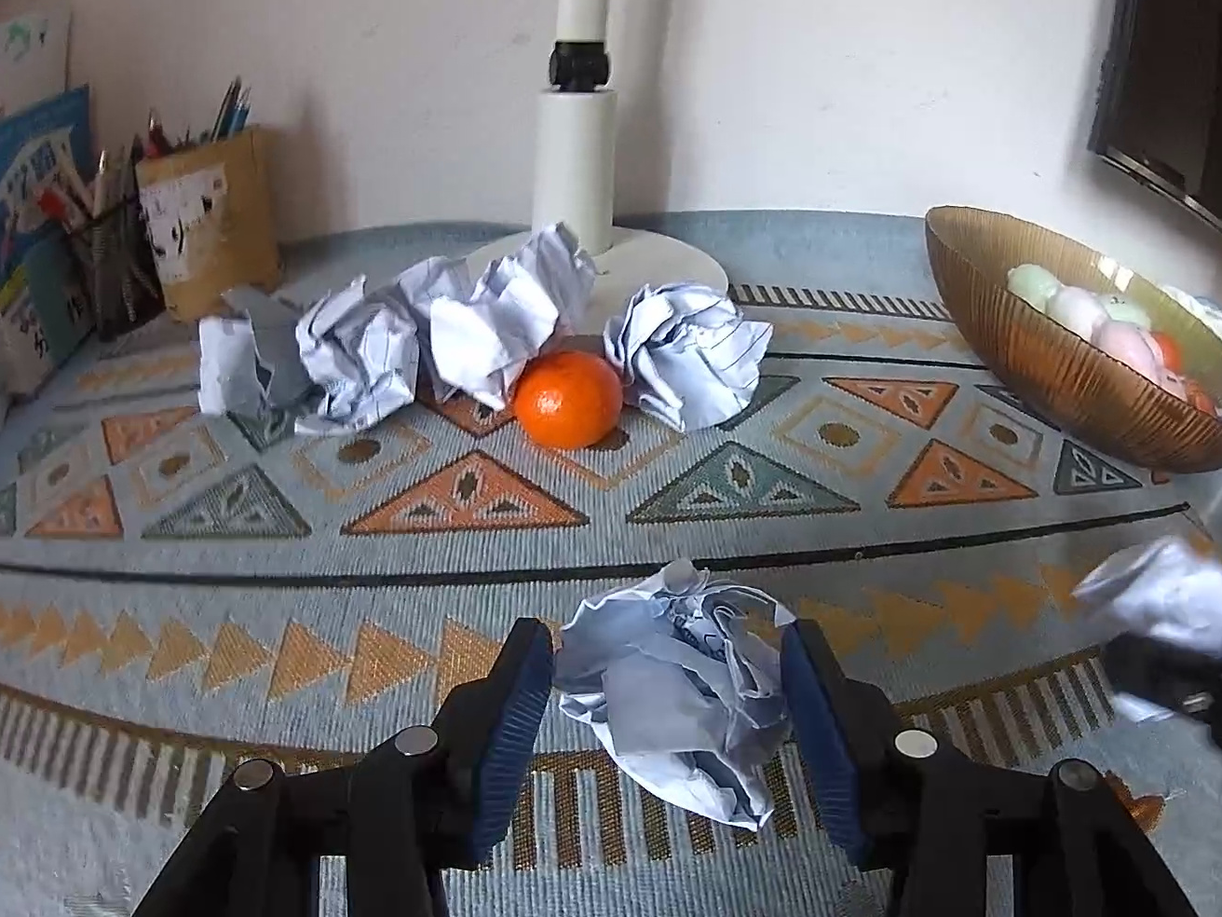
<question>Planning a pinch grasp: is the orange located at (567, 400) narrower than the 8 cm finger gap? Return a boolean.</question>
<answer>true</answer>
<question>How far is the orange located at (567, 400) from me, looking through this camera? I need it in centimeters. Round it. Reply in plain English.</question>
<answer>Along the camera's viewing axis, the orange located at (567, 400) is 20 cm out.</answer>
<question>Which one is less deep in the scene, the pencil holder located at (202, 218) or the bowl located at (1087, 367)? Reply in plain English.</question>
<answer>Between the pencil holder located at (202, 218) and the bowl located at (1087, 367), the one that comes first in depth is the bowl.</answer>
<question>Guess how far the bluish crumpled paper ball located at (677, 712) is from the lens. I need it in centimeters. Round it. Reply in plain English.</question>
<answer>The estimated depth of the bluish crumpled paper ball located at (677, 712) from the camera is 11 cm.</answer>
